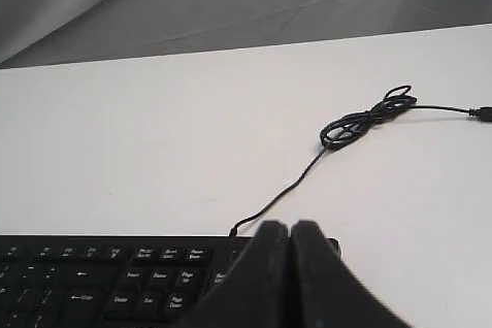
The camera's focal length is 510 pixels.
To center the keyboard at pixel (76, 306) on the gripper's axis, what sideways and vertical motion is required in mm? Move 132 millimetres to the left and 143 millimetres down.
Robot, how far forward along the tool axis is the keyboard at pixel (76, 306) from your fingertips in mm? 174 millimetres or so.
